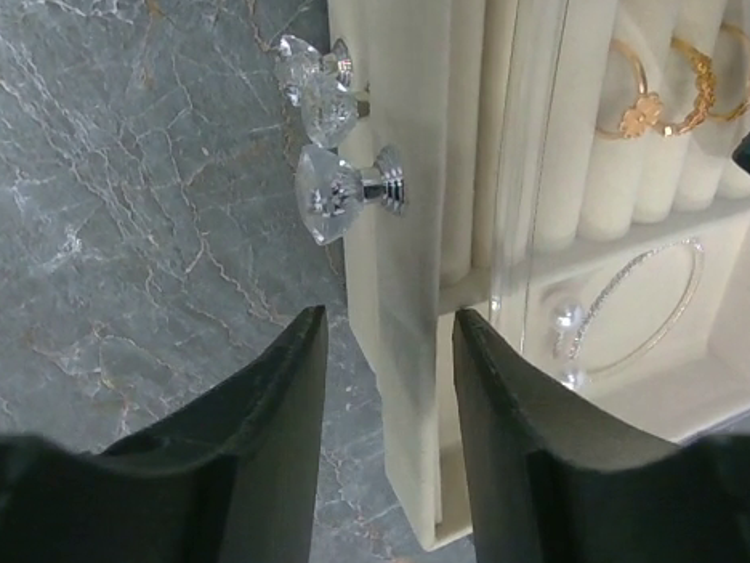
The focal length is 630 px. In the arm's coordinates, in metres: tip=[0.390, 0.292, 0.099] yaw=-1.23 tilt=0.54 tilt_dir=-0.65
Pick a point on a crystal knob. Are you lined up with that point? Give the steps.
Crystal knob: pixel (379, 183)
Where the gripper would land: (282, 175)
Offset right in the picture ~ 0.004 m
Offset up in the picture ~ 0.029 m
Picture right, in the arm's axes = (cos(yaw), sin(yaw)) = (cos(-1.23), sin(-1.23)) = (0.334, -0.942)
Picture up, in the arm's axes = (-sin(yaw), cos(yaw)) = (0.942, 0.334)
Move = offset right * picture right + offset up * picture up = 0.004 * (0.334, -0.942) + 0.029 * (0.942, 0.334) = (0.029, 0.006) m
Target = tip + move = (0.390, 0.292) + (0.029, 0.006) = (0.419, 0.298) m
Length of the move = sqrt(0.029**2 + 0.006**2) = 0.030 m
Lined up (within 0.02 m)? 0.030 >= 0.02, so no
